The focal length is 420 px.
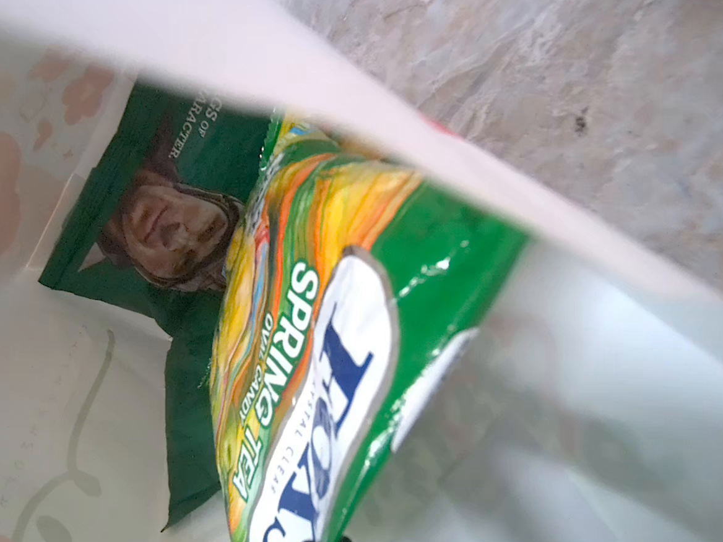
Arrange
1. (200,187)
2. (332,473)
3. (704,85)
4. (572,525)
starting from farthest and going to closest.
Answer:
(200,187), (704,85), (572,525), (332,473)

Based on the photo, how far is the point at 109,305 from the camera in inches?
10.18

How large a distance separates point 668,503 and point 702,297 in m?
0.063

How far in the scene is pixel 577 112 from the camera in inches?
7.49

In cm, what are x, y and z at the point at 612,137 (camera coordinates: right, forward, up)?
(9.6, 17.9, 4.7)

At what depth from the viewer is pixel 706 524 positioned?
0.126 metres

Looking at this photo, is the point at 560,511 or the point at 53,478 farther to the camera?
the point at 53,478

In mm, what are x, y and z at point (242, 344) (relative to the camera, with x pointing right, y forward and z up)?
(-43, 142, -25)

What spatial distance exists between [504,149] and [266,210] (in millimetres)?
117

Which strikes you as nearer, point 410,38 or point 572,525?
point 572,525

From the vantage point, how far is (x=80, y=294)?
0.805 ft

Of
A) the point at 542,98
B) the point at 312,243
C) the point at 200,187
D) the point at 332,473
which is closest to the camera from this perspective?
the point at 332,473

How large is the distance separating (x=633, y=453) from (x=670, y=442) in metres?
0.011

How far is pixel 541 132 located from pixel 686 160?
2.09 inches

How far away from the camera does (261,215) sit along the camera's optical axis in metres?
0.153

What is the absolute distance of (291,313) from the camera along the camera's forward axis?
116 mm

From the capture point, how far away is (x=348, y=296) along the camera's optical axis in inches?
3.76

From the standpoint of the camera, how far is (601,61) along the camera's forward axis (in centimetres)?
19.2

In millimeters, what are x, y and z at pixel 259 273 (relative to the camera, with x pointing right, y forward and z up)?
(-36, 141, -2)

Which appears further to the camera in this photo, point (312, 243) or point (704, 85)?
point (704, 85)

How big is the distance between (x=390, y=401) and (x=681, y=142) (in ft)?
0.499

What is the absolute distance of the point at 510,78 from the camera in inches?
8.43
